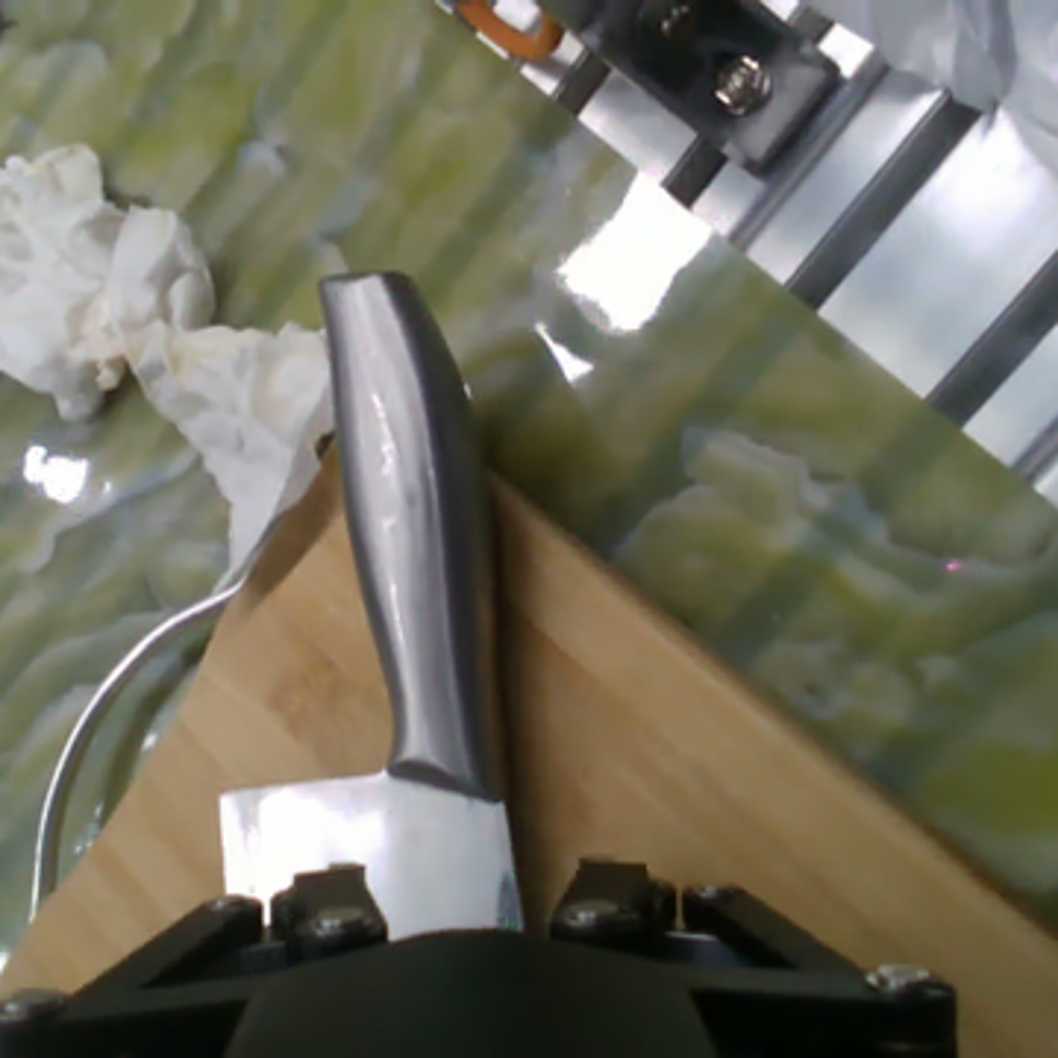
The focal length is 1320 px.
### Width across the handle at (401, 401), please. A rough figure will do. Tell me briefly.
Approximately 30 millimetres.

### Tell me how far into the scene the handle at (401, 401) sits, measured from the camera. A rough figure will do. Tell me briefly.
289 millimetres, roughly.

### Give an estimate of the overall length of the handle at (401, 401). A rough figure will do. Tell me briefly.
Maybe 113 millimetres.

### Tell me which of the bamboo cutting board and the white tissue at (33, 277) is more distant from the lens. Tell me briefly.
The more distant is the white tissue.

### I'd like the distance from the camera to the knife. A rough figure will do. Tell me briefly.
The camera is 282 millimetres from the knife.

